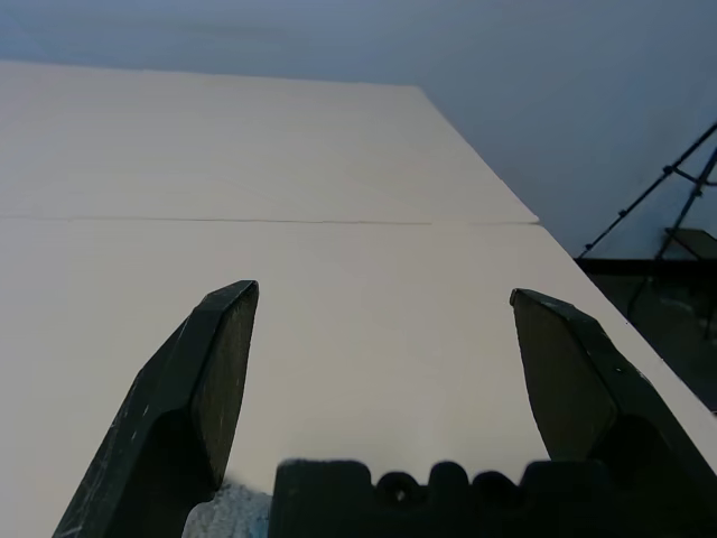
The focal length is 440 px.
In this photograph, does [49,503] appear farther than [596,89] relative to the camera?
No

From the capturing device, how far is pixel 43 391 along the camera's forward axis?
249mm

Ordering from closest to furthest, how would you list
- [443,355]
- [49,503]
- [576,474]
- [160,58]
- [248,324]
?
[576,474], [248,324], [49,503], [443,355], [160,58]

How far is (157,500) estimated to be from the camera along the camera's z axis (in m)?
0.067

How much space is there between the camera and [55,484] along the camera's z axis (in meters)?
0.205

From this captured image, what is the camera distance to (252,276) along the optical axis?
0.349 meters

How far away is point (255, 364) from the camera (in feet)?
0.893

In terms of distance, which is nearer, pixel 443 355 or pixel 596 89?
pixel 443 355

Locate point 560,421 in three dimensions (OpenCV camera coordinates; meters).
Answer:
(0.046, 0.034, 0.096)

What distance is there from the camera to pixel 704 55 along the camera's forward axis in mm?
1059

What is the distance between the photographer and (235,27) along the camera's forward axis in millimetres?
833

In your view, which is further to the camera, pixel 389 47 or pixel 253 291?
pixel 389 47

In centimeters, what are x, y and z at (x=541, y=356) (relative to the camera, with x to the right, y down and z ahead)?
(4.7, 2.2, 10.8)

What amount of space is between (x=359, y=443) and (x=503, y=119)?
3.424 feet

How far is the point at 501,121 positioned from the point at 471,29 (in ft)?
0.812

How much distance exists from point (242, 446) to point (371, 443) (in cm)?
6.7

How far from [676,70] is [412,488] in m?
1.388

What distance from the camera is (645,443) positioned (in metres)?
0.073

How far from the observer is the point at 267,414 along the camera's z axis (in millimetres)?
243

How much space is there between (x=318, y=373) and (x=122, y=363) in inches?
4.76

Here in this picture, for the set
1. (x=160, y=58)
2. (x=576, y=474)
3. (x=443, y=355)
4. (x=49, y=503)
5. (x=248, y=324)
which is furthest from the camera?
(x=160, y=58)

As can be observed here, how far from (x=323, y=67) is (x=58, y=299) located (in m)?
0.753

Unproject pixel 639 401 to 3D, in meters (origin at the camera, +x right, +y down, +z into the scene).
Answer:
(0.050, 0.023, 0.077)
